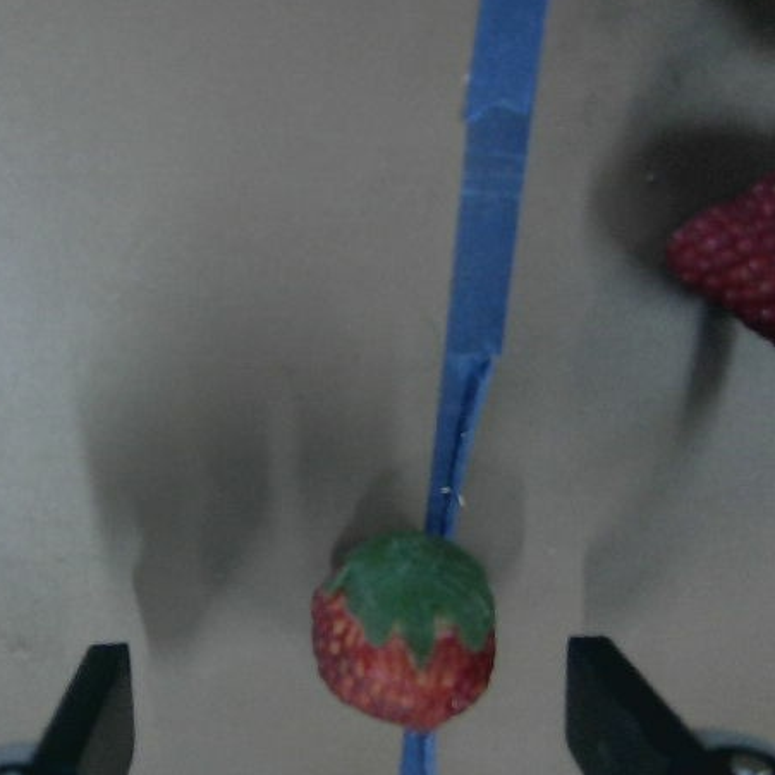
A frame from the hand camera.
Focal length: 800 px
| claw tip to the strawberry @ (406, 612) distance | 4 cm. |
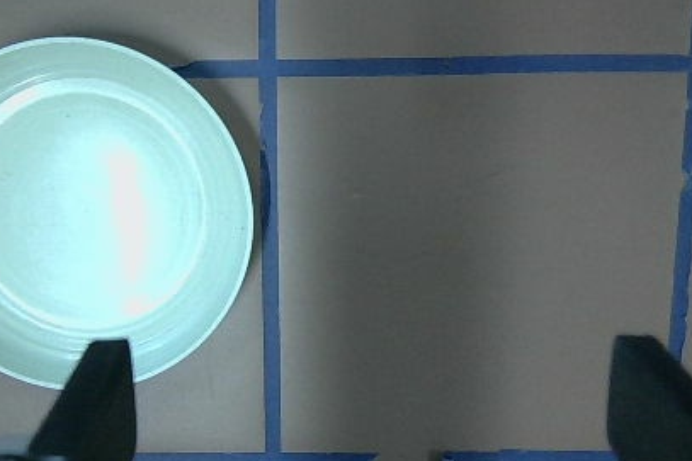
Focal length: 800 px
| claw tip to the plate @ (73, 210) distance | 33 cm. |
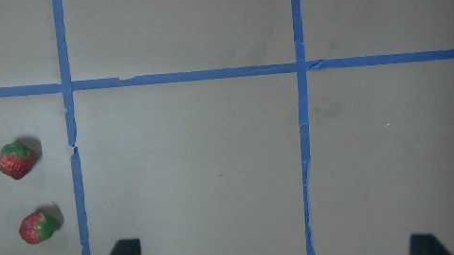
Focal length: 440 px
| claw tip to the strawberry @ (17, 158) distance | 36 cm. |
